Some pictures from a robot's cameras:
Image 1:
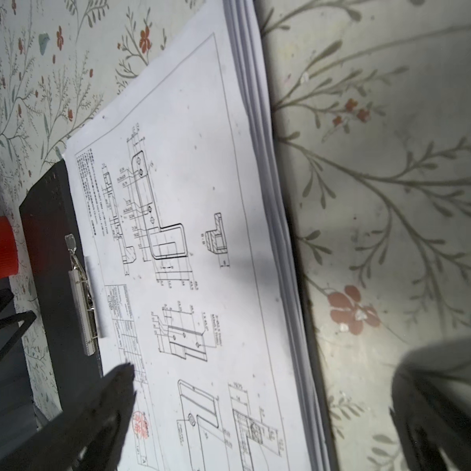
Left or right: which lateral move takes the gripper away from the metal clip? Right
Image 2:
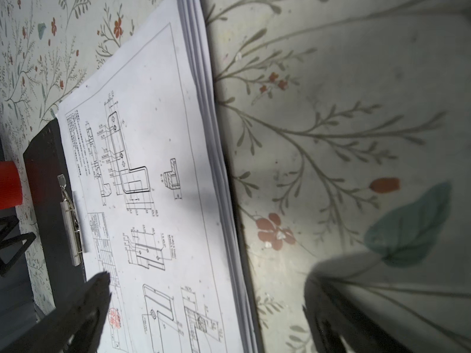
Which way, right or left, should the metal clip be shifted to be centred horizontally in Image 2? Right
